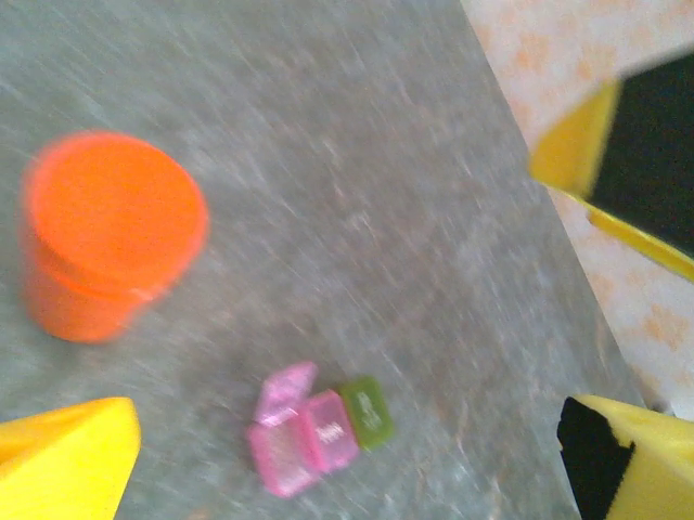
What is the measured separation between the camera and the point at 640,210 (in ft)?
0.362

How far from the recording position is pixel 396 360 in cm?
32.3

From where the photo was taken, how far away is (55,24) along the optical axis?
0.257 m

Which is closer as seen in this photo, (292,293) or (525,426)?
(292,293)

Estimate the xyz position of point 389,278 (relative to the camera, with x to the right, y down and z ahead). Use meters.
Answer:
(0.039, 0.015, 0.347)

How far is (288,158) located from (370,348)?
0.512ft

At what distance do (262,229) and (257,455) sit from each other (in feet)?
0.468

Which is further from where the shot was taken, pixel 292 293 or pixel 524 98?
pixel 524 98

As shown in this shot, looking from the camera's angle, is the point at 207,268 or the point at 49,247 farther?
the point at 207,268

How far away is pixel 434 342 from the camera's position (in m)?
0.352

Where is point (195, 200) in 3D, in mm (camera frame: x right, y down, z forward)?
(-52, -21, 151)

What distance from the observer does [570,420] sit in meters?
0.085

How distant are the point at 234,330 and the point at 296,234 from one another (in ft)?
0.281

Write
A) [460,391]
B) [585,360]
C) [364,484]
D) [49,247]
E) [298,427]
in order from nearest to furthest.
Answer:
[49,247] → [298,427] → [364,484] → [460,391] → [585,360]

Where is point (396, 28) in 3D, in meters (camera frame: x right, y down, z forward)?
(0.063, -0.267, 0.486)

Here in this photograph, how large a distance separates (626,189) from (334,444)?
200mm

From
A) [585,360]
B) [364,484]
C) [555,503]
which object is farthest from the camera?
[585,360]

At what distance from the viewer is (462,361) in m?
0.365

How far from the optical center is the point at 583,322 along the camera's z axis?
1.679 feet

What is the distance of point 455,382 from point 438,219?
153 mm

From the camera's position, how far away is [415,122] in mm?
444

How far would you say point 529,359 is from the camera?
422 millimetres

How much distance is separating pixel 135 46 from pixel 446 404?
344mm
